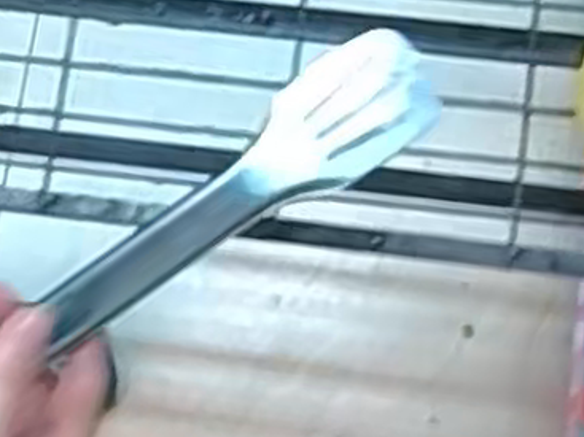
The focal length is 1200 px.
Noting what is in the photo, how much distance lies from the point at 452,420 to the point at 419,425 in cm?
3.4

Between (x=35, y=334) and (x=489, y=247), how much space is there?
20.9 cm

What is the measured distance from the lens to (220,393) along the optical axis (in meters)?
1.17

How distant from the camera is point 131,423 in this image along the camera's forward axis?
116.4cm

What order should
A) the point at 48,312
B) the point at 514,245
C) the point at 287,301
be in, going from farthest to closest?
1. the point at 287,301
2. the point at 514,245
3. the point at 48,312

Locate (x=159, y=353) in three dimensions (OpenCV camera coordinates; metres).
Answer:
(-0.130, 0.133, 1.184)

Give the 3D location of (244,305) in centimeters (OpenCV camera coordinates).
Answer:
(-4.8, 8.8, 121.1)

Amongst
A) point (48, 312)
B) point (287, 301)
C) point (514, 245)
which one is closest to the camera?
point (48, 312)

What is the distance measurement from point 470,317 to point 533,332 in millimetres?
64

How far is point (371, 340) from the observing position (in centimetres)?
120.2

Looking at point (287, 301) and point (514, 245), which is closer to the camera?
point (514, 245)

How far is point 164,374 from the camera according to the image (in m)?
1.18

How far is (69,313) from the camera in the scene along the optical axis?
1.421ft

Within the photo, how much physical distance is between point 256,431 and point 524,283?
0.975 ft

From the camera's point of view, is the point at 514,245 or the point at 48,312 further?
the point at 514,245

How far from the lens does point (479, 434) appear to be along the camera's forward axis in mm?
1176

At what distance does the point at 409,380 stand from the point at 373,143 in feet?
2.56

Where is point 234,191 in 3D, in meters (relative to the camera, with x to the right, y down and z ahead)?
(-0.021, -0.010, 0.435)

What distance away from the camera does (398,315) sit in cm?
119.7

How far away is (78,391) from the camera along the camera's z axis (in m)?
0.47

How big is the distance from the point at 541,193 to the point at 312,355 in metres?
0.64

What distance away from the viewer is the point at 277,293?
1209mm
